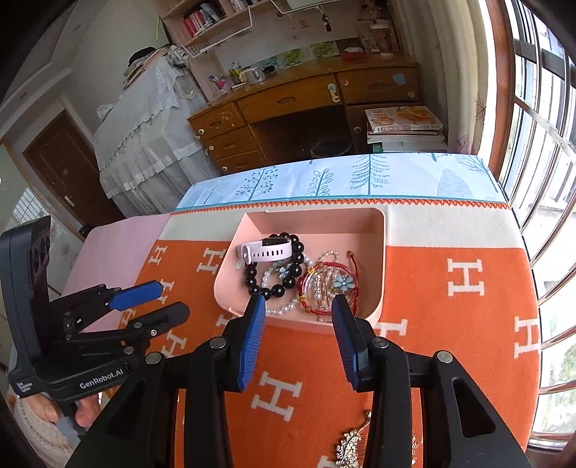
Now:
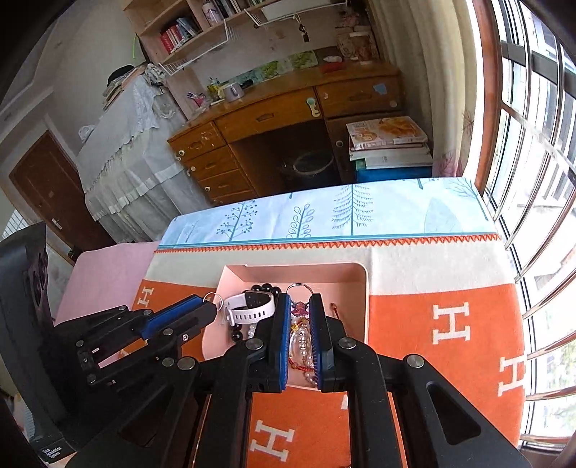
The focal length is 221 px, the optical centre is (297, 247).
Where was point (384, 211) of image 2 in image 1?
[400, 177]
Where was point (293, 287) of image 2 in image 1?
[310, 237]
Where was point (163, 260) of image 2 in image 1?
[180, 220]
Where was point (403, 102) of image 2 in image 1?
[421, 94]
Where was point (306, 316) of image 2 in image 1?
[323, 261]
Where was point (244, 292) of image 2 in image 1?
[261, 240]
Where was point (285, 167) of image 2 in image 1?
[303, 151]
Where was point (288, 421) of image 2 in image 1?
[297, 372]
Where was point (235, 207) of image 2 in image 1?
[256, 172]
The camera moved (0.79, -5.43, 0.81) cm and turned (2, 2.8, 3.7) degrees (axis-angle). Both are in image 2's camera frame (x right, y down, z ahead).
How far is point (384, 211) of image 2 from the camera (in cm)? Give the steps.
Match in image 1: (400, 177)
Lens distortion: too large to triangulate
Estimated depth ≈ 30.0 cm
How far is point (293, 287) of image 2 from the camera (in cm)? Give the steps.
Match in image 1: (310, 237)
Lens distortion: small
Corrected for the turn = (310, 237) rotated by (-2, -2.8, -3.7) degrees = (299, 244)
Parallax in y = 244 - 287 = -43 px
Pixels from centre = 244 - 247 = -3 px
Depth = (focal length × move down - pixels from centre × move ahead) / parallax = (221 × (-5.43) - (-3) × 0.81) / (-43) = (-1200.03 - (-2.43)) / (-43) = -1197.6 / (-43) = 27.9 cm
